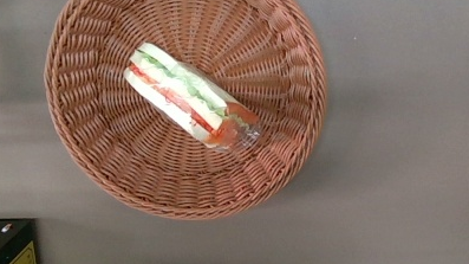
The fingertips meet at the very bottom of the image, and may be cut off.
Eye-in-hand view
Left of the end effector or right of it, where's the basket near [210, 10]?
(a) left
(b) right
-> a
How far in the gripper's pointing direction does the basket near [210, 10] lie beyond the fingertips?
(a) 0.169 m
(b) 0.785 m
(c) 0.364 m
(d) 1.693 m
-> c
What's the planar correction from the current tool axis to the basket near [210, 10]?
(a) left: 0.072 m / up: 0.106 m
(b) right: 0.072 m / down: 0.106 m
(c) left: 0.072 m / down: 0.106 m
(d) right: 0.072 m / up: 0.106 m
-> a
